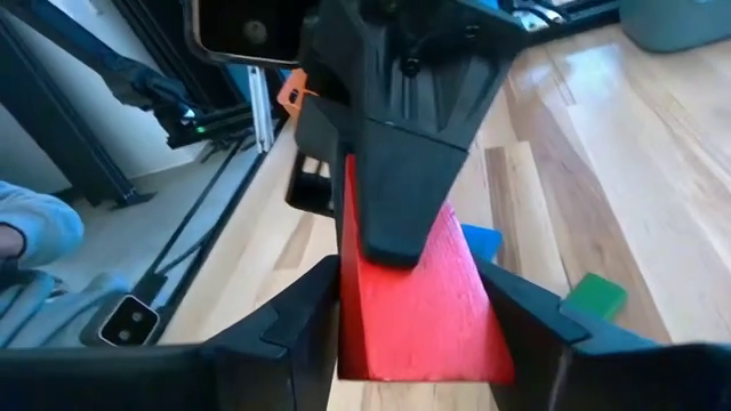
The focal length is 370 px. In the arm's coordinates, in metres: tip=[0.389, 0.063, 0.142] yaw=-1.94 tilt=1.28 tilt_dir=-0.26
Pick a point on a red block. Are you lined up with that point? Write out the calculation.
Red block: at (414, 299)
Spot straight below the gripper: (408, 269)
Error right in the picture ~ 0.005 m
Error up in the picture ~ -0.023 m
Picture right, in the arm's axes = (cos(yaw), sin(yaw)) = (cos(-1.94), sin(-1.94)) = (-0.361, -0.933)
Picture up, in the arm's axes = (-sin(yaw), cos(yaw)) = (0.933, -0.361)
Move = error right * picture right + error up * picture up = 0.005 * (-0.361, -0.933) + (-0.023) * (0.933, -0.361) = (-0.023, 0.004) m
Goal = tip + move = (0.389, 0.063) + (-0.023, 0.004) = (0.366, 0.067) m
Length of the move = sqrt((-0.023)**2 + 0.004**2) = 0.023 m
Lined up (within 0.02 m)? 0.023 >= 0.02, so no
